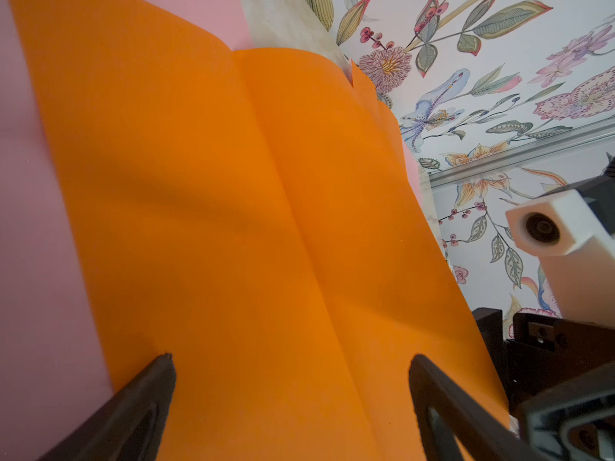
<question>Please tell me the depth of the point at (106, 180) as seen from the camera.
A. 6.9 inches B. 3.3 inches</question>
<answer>B. 3.3 inches</answer>
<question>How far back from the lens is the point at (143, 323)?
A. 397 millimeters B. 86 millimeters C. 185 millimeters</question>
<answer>B. 86 millimeters</answer>
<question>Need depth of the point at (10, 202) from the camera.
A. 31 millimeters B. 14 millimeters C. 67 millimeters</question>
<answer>C. 67 millimeters</answer>
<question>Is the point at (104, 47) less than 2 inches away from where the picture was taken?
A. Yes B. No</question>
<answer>B. No</answer>
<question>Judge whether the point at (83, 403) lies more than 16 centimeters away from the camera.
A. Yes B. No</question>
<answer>B. No</answer>
